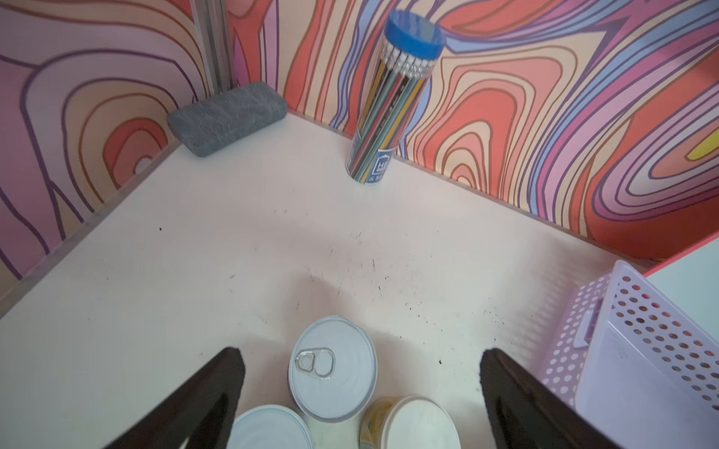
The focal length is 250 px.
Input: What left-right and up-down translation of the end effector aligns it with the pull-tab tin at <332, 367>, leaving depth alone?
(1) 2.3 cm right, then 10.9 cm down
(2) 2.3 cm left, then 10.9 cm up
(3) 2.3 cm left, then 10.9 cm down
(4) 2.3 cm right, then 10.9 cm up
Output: 3
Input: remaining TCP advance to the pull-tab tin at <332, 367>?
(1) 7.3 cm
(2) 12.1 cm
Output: 1
